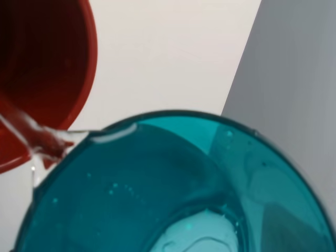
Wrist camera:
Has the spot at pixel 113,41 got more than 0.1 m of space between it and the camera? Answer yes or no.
Yes
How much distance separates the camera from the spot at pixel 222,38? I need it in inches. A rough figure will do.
Along the camera's viewing axis, the spot at pixel 222,38 is 11 in out.
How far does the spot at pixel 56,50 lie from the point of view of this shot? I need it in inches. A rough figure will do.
The depth of the spot at pixel 56,50 is 5 in.
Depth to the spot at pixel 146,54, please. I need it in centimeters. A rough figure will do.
Measured from the camera, the spot at pixel 146,54 is 23 cm away.
